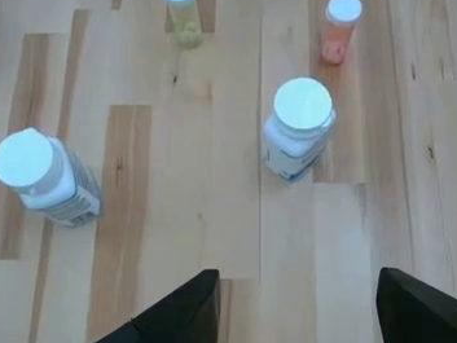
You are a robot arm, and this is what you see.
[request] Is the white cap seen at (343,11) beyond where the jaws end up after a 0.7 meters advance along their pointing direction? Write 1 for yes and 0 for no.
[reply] 0
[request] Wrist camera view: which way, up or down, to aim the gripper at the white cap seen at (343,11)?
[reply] Shift up, then it points at the white cap seen at (343,11).
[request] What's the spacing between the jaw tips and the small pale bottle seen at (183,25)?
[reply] Around 0.32 meters, I'd say.
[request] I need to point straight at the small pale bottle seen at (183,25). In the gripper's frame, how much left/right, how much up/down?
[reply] To line the gripper up with the small pale bottle seen at (183,25) in its own frame, it should move 0.08 meters to the left and 0.08 meters up.
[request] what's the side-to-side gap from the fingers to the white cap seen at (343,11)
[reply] Close to 0.05 meters to the right.
